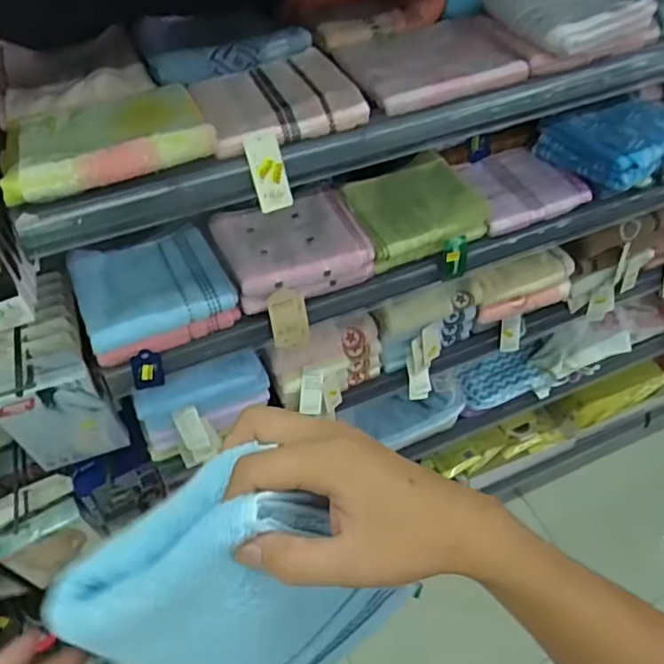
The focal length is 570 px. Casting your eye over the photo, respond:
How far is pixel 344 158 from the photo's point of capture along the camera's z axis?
63.3 centimetres

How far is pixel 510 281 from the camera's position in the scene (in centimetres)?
97.7

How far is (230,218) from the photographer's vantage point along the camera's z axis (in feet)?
2.715

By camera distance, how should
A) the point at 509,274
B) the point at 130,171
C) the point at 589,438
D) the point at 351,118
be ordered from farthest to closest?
the point at 589,438 > the point at 509,274 > the point at 351,118 > the point at 130,171

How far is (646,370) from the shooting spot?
1.536 m

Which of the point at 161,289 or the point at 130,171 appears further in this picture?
the point at 161,289

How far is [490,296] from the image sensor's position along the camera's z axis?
38.62 inches

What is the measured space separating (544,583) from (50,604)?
0.269 metres

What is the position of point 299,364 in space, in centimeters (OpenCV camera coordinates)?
(-5.1, 5.1, 90.1)

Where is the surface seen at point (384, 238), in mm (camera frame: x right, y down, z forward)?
(74, -130, 796)

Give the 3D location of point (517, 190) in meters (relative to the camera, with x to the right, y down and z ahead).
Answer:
(0.296, -0.225, 0.909)

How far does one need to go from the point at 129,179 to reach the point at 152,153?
34 mm

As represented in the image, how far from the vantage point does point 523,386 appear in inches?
51.74

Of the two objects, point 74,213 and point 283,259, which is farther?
point 283,259

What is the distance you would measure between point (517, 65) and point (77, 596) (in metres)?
0.667

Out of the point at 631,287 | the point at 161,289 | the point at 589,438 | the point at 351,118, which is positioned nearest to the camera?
the point at 351,118

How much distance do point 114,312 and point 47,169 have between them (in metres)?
0.213

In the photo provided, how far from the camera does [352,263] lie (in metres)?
0.775

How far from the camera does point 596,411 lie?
1552mm

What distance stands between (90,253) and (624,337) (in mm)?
1109

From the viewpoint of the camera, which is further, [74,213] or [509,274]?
[509,274]

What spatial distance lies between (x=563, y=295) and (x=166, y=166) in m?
0.762

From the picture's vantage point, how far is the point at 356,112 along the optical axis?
0.622 metres
